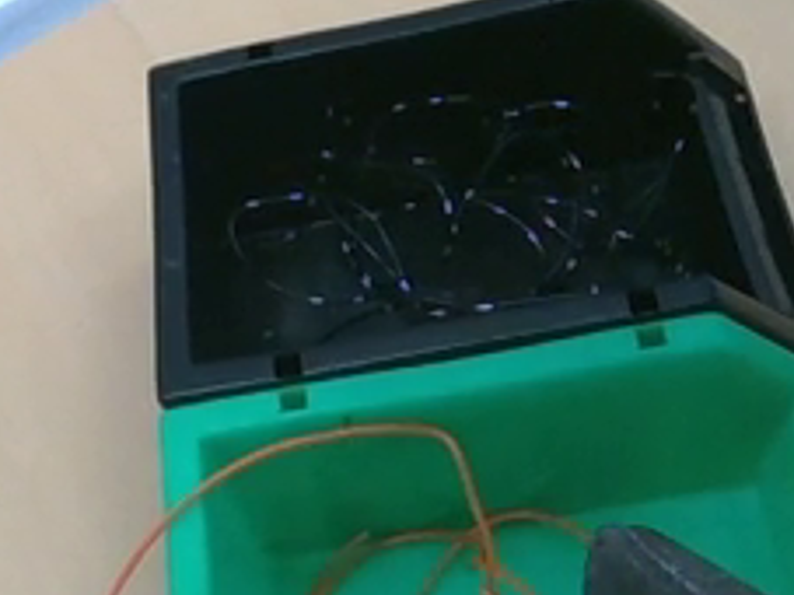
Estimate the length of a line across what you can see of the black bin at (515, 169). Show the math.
Physical size: about 18.1 cm
Edges: (157, 201), (775, 172)
Size in pixels = sqrt((775 - 157)^2 + (201 - 172)^2) = 619 px
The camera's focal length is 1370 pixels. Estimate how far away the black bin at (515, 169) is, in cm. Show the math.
Depth = focal length * physical size / size in pixels = 1370 * 18.1 / 619 = 40.1 cm
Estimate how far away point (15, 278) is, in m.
0.478
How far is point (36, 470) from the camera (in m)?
0.436
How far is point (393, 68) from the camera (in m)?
0.405
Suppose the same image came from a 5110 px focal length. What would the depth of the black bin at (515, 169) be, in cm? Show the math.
Depth = focal length * physical size / size in pixels = 5110 * 18.1 / 619 = 149.4 cm
